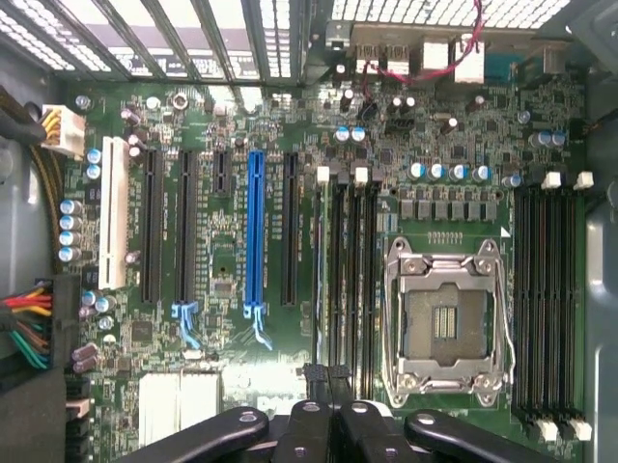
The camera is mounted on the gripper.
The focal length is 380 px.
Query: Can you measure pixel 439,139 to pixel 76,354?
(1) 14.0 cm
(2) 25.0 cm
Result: 2
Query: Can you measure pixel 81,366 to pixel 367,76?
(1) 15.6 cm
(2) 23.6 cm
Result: 2
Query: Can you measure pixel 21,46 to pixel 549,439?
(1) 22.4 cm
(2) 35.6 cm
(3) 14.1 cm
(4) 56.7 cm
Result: 2
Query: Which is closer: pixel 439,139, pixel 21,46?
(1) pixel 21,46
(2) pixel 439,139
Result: 1
